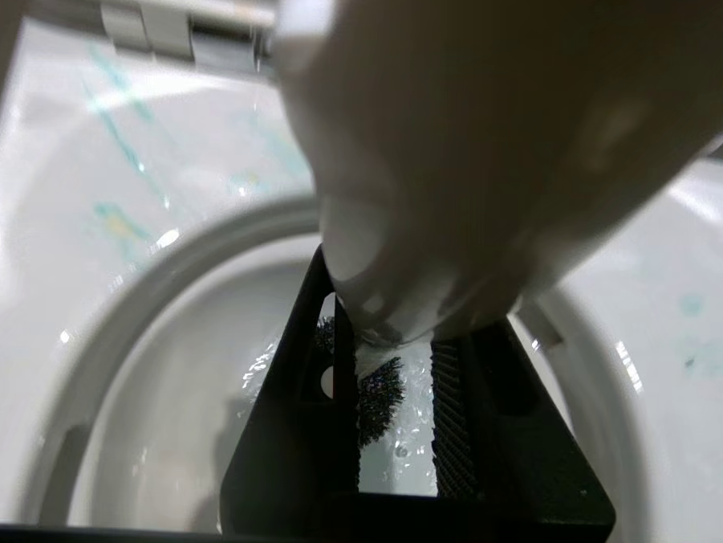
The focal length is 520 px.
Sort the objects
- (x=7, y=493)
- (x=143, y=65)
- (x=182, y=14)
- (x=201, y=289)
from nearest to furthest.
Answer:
1. (x=7, y=493)
2. (x=182, y=14)
3. (x=143, y=65)
4. (x=201, y=289)

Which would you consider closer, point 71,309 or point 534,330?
point 71,309

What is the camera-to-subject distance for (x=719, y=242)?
279 millimetres

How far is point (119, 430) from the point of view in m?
0.285

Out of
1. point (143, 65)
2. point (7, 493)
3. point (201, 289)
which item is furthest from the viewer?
point (201, 289)

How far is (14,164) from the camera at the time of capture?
9.14 inches

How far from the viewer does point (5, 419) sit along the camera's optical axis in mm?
209

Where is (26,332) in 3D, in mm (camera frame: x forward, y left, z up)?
(217, 145, -26)

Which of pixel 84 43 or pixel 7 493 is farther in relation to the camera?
pixel 84 43

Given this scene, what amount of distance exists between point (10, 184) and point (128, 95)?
68 millimetres

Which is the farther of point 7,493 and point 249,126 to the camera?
point 249,126

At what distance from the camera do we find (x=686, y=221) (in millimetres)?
278

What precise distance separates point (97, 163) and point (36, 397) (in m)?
0.108

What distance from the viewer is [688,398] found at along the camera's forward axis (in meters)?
0.259

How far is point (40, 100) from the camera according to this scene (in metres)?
0.240

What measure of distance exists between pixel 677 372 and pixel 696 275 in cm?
5.2

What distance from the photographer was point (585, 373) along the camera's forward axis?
28.8 cm

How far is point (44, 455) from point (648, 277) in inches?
11.77

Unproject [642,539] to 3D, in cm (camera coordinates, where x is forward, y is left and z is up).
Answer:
(24.9, -13.4, -12.8)

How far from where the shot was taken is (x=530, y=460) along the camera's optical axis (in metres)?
0.075

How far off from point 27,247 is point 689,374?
1.052 feet

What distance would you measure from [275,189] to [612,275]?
17.4 centimetres

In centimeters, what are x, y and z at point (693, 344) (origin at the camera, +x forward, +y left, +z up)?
(26.5, -16.7, -3.7)
